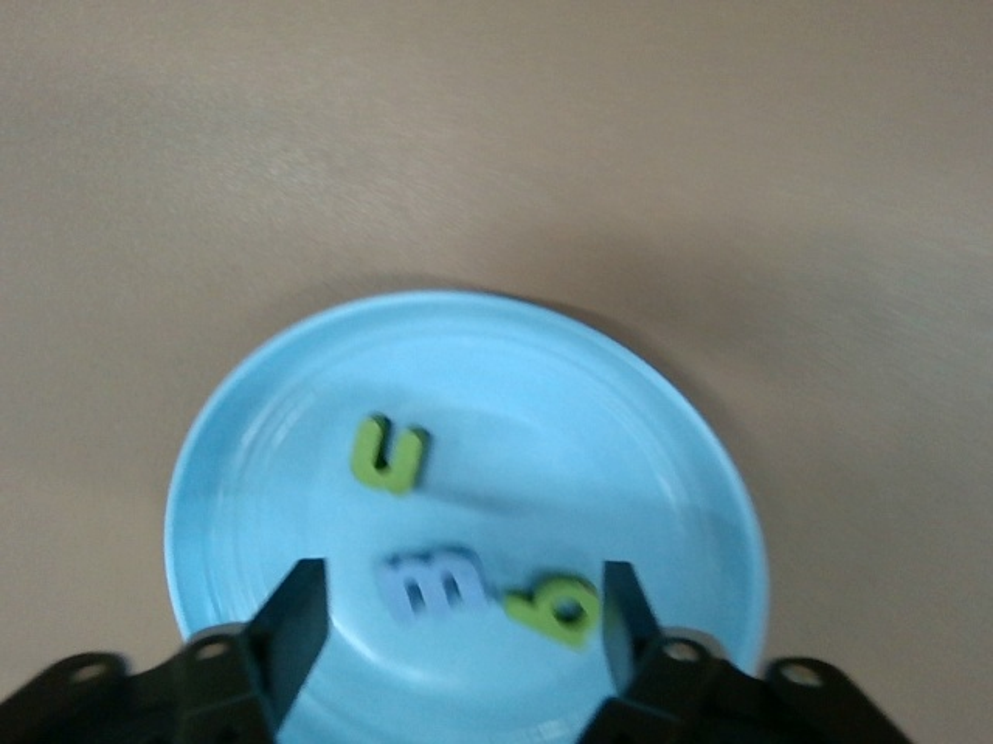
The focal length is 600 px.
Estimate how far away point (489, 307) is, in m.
0.18
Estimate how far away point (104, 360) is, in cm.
21.9
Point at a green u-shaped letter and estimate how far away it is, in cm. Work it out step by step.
Location: (407, 467)
Edges: (354, 444), (421, 464)
Apparent span = √((421 − 354)² + (464 − 444)²) = 70 px
Real span ≈ 2.4 cm
Depth = focal length × real span ÷ apparent span = 600 × 2.4 ÷ 70 = 20.6 cm
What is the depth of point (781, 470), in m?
0.20
